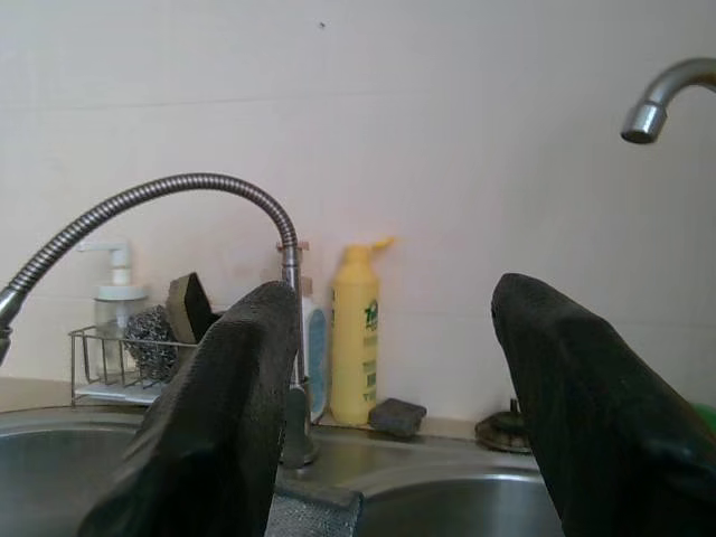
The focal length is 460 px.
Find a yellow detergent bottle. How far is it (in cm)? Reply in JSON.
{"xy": [356, 336], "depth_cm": 48.6}
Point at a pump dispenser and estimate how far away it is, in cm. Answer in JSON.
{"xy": [112, 298], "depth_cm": 52.2}
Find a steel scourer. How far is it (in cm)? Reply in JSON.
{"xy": [150, 335], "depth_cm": 50.3}
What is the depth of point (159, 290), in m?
0.556
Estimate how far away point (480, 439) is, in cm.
46.2
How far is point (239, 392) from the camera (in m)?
0.061
